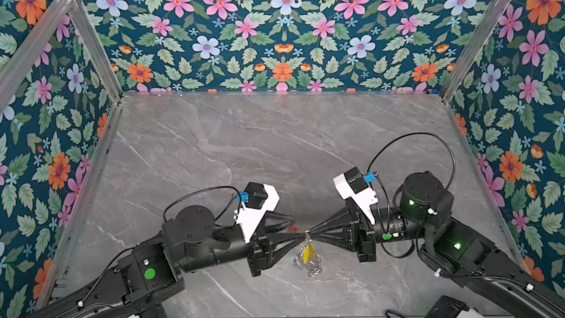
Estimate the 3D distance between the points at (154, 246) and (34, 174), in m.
0.516
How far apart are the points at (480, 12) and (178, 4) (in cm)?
88.4
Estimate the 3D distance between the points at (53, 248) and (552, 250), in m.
1.262
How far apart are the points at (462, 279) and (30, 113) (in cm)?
96.0
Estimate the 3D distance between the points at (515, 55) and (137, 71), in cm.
114.6
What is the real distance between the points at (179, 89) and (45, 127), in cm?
46.4
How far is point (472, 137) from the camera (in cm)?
113.6
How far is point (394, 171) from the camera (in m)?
1.043
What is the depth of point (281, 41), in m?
1.111
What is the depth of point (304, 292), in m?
0.822
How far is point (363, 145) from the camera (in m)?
1.080
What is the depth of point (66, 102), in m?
0.993
